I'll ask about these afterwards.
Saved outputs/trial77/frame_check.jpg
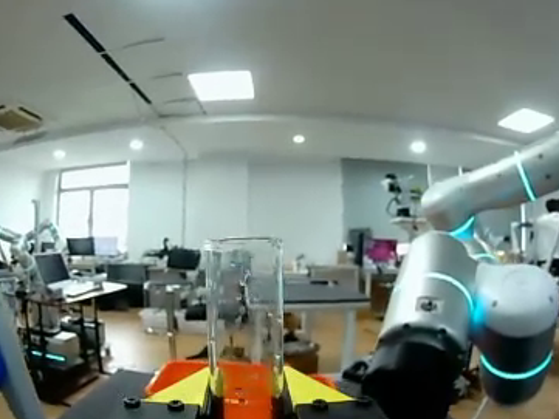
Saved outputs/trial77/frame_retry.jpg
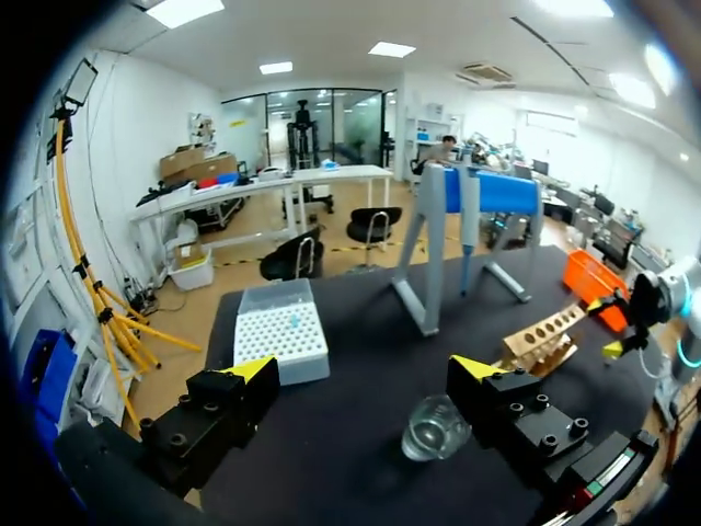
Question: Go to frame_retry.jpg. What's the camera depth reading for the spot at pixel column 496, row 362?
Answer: 0.33 meters

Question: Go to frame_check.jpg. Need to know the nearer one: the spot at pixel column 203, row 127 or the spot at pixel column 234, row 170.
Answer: the spot at pixel column 203, row 127

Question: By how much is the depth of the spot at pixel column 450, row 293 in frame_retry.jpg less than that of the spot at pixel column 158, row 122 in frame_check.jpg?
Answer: 3.30 meters

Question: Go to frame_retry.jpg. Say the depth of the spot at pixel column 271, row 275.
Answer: 1.22 meters

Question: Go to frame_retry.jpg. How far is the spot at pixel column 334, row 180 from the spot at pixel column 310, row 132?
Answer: 1.58 meters

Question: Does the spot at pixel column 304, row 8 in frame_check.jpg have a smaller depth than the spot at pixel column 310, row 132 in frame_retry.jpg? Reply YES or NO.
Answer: YES

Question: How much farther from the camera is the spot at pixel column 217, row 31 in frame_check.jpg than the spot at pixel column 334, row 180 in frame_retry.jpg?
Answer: 0.58 meters

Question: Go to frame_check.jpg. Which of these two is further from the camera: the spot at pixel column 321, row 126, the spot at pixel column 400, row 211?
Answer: the spot at pixel column 321, row 126

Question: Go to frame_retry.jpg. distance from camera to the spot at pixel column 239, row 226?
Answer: 2.76 meters

